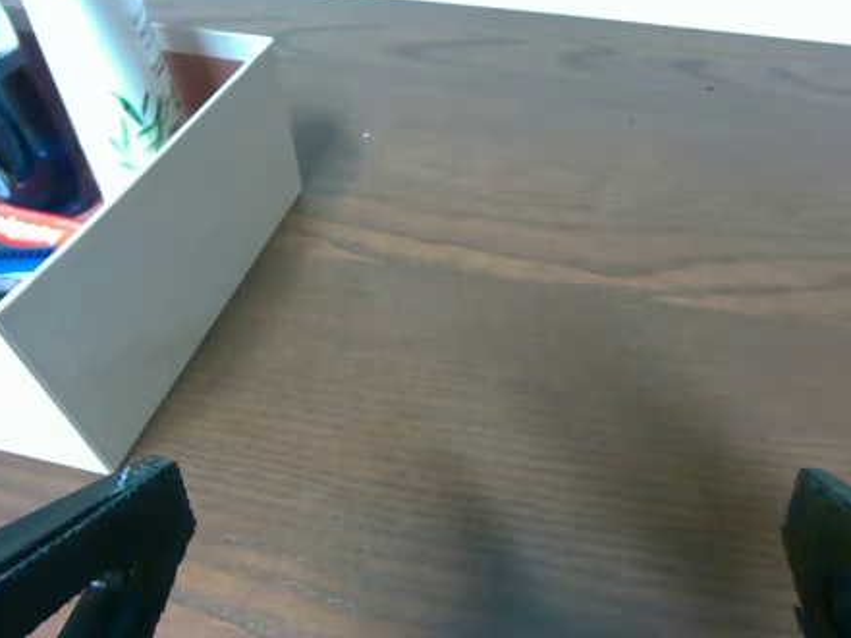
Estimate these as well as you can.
I need to line up with the toothpaste tube at (4,224). How far sideways in mm? 235 mm left
Along the approach direction, how far is the toothpaste tube at (4,224) past the fingertips in mm? ~219 mm
